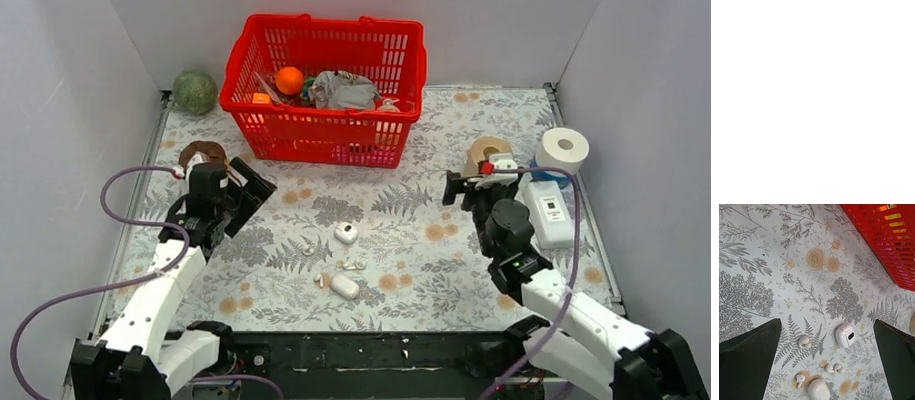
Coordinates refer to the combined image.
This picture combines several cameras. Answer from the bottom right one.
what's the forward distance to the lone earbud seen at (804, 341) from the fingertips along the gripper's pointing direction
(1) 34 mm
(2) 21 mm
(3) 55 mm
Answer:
3
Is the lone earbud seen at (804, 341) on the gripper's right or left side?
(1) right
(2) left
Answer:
2
